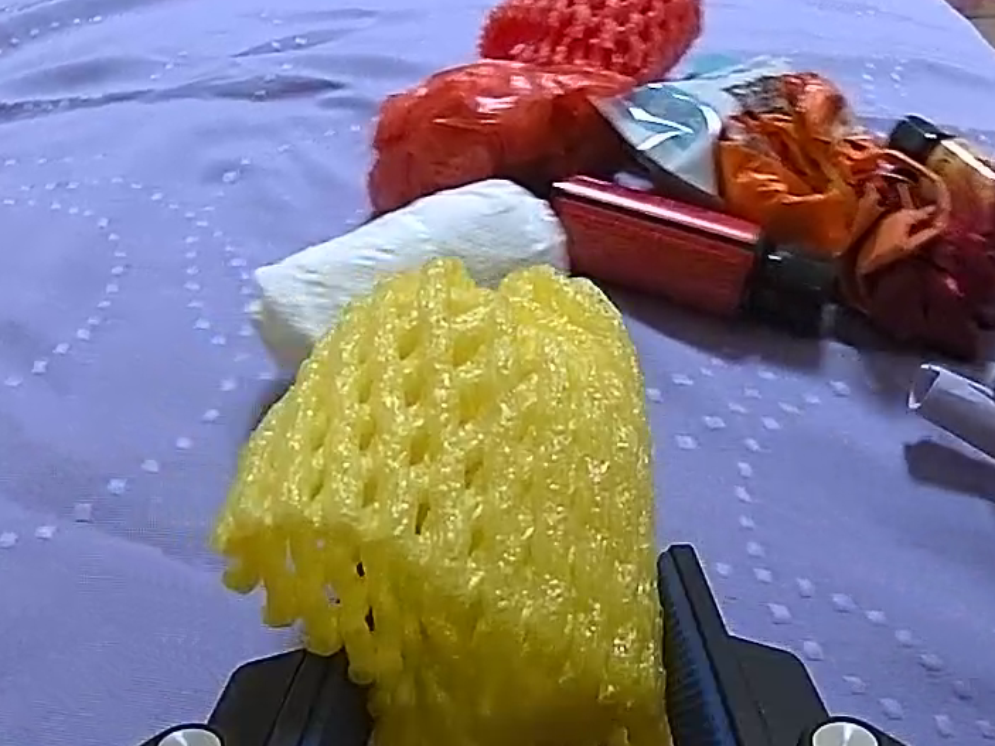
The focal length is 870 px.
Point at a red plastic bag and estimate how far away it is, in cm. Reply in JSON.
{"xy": [528, 123], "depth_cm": 20.1}
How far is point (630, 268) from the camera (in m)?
0.204
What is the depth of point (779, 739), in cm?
7.7
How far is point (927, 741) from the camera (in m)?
0.128
